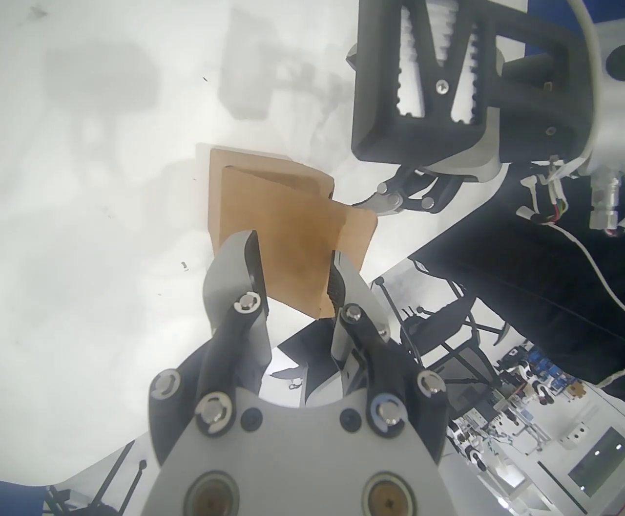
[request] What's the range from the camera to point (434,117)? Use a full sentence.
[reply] The range from the camera to point (434,117) is 7.0 centimeters.
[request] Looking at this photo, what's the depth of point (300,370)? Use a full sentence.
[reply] The distance between the lens and point (300,370) is 109.5 centimeters.
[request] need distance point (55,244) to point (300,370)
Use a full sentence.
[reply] Taking depth into account, point (55,244) and point (300,370) are 107.8 centimeters apart.
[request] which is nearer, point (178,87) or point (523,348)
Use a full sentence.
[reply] Depth-wise, of point (178,87) and point (523,348), the nearer is point (178,87).
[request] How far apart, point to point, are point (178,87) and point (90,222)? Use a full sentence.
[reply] The distance of point (178,87) from point (90,222) is about 13.1 centimeters.
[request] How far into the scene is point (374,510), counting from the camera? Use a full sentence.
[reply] Point (374,510) lies at roughly 4.4 centimeters from the camera.
